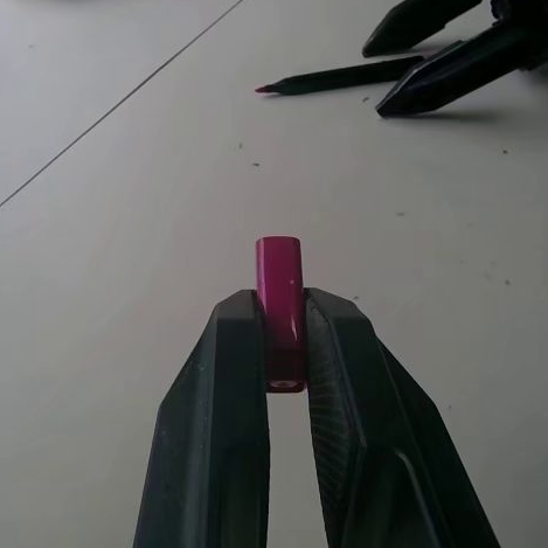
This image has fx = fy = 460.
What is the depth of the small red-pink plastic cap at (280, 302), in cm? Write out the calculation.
Physical size ≈ 3.3 cm
Opposite edges: (275, 237), (289, 391)
Size in pixels = √((289 − 275)² + (391 − 237)²) = 155 px
Depth = focal length × physical size ÷ size in pixels = 460 × 3.3 ÷ 155 = 9.8 cm
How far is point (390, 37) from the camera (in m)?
0.272
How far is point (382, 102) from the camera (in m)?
0.238
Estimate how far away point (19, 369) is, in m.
0.172
